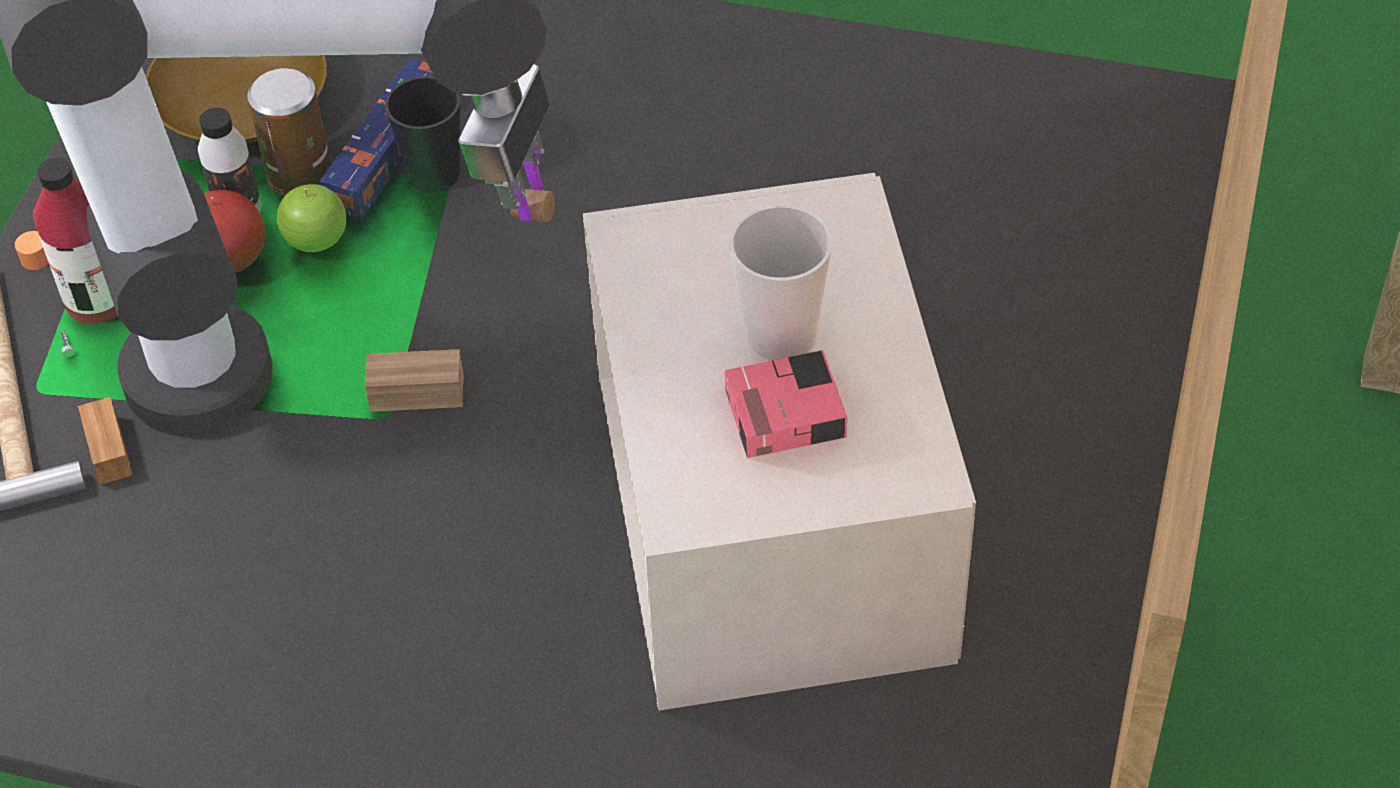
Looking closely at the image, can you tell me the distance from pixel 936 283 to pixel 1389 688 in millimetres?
1032

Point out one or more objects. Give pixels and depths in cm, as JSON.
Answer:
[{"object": "can", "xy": [289, 129], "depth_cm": 235.5}]

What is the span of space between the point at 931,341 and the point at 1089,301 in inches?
6.34

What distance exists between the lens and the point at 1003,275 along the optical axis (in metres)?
2.34

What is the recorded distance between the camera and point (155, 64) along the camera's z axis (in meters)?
2.51

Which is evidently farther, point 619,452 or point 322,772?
point 619,452

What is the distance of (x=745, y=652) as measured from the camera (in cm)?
199.3

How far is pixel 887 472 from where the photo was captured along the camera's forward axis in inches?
75.19

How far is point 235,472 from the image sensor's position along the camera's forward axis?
7.265ft

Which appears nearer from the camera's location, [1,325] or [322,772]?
[322,772]

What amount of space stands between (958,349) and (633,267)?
38.2cm

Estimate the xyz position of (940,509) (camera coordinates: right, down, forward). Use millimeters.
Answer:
(188, 90, 1885)

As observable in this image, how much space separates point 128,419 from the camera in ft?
7.41

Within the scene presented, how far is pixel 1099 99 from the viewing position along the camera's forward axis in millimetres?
2488

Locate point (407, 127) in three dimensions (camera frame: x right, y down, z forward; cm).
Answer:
(-28.5, -26.0, 234.8)

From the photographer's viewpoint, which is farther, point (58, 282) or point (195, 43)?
point (58, 282)

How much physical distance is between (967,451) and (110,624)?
2.562 ft

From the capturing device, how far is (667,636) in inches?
76.99
